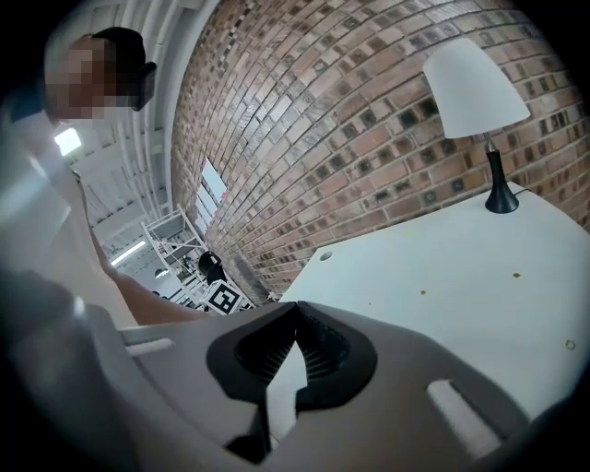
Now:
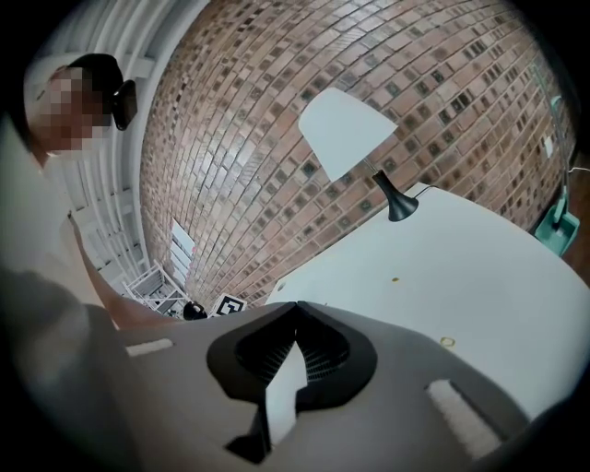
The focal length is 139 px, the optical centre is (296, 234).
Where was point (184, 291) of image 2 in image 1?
[203, 240]
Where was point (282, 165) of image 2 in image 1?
[373, 105]
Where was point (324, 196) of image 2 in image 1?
[416, 158]
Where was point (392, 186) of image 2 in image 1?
[501, 170]
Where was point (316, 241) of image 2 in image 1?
[386, 211]
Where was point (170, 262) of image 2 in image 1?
[194, 207]
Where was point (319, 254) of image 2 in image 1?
[382, 230]
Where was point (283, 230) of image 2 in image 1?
[349, 188]
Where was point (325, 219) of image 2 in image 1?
[409, 187]
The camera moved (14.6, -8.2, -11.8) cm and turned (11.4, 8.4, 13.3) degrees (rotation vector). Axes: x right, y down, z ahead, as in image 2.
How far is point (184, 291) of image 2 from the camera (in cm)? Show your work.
In image 1: (203, 240)
Lens distortion: too large to triangulate
Depth ≈ 167.4 cm
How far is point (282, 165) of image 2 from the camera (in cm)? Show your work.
In image 1: (373, 105)
Lens distortion: too large to triangulate
Depth ≈ 50.6 cm
